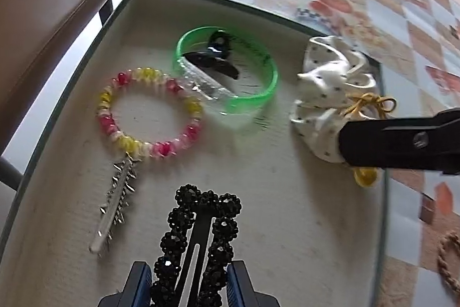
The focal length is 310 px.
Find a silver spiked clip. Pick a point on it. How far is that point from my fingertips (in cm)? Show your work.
Where the fingertips would meet: pixel (188, 270), depth ≈ 13.1 cm
Silver spiked clip: pixel (117, 199), depth ≈ 17.6 cm
Forward = object depth − fingertip depth = 17.6 − 13.1 = 4.5 cm
Right of the fingertips ≈ -4.1 cm
Down from the fingertips ≈ -2.9 cm
Distance = √(forward² + right² + down²) = √(4.5² + (-4.1)² + (-2.9)²) = 6.7 cm
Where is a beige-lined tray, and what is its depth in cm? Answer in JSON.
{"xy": [309, 229], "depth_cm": 18.9}
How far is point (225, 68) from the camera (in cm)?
20.3
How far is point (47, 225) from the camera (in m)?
0.174
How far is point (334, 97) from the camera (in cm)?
17.6
